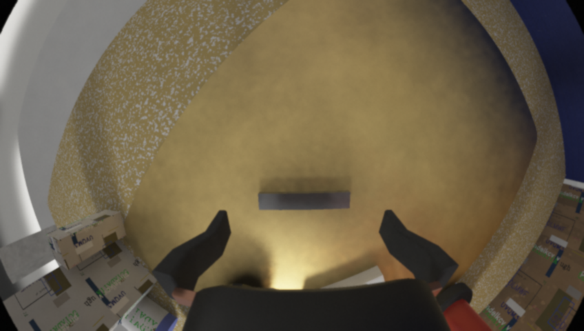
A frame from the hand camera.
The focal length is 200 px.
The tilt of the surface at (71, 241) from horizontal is 90°.
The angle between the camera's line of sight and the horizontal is 83°.
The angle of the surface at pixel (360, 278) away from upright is 0°.
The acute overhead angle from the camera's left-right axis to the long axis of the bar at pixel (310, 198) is 1°.
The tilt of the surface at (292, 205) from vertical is 90°.
